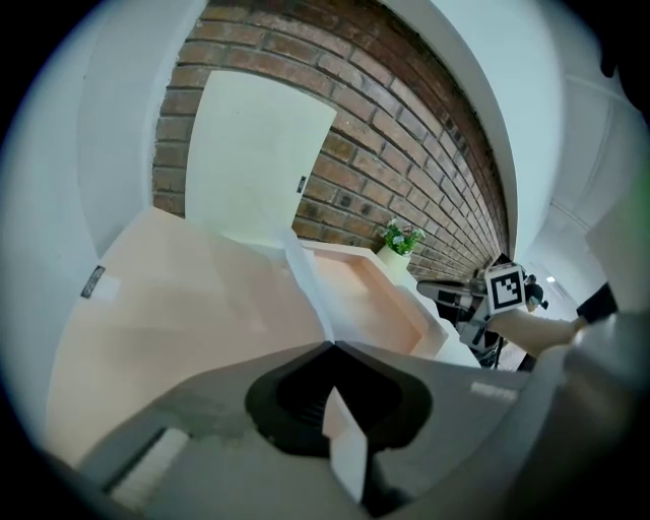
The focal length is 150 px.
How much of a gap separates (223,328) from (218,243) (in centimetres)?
19.7

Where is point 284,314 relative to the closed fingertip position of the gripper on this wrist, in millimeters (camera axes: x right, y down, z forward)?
(-77, 30, 121)

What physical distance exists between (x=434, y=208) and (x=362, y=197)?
354mm

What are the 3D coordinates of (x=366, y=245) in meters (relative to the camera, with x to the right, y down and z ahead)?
(0.139, -0.062, 0.552)

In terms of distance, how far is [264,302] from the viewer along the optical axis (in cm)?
23.3

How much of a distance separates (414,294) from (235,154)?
2.027 feet

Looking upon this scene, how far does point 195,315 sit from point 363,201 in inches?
18.53

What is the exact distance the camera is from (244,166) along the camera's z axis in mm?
234

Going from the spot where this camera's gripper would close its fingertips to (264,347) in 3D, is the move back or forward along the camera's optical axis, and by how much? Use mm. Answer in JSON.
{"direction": "forward", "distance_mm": 69}

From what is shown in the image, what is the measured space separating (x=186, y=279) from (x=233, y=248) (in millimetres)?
119

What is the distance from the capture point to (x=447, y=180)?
466mm

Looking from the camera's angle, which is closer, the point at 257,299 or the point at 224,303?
the point at 224,303

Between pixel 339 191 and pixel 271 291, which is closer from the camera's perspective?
pixel 271 291

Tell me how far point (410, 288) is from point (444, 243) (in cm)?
44.1

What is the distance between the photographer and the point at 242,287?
9.24 inches

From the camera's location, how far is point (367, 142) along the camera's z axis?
12.95 inches

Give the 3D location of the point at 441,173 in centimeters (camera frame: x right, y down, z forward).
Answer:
(41.2, -32.6, 43.9)

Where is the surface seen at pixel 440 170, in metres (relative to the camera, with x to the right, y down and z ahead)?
(0.402, -0.331, 0.430)

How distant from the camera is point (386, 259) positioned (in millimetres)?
508

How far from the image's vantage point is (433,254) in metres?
0.741

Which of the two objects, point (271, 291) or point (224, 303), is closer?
point (224, 303)

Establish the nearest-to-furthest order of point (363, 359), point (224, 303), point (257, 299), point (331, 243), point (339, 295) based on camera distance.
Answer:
1. point (363, 359)
2. point (224, 303)
3. point (257, 299)
4. point (339, 295)
5. point (331, 243)

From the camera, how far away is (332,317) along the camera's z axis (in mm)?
265

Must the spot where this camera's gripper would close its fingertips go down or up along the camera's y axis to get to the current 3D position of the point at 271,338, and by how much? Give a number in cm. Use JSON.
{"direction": "down", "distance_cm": 5.3}

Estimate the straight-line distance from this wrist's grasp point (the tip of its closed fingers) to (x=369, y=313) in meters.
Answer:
0.211

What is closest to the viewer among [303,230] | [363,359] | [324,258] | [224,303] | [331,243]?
[363,359]

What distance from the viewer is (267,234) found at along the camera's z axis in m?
0.344
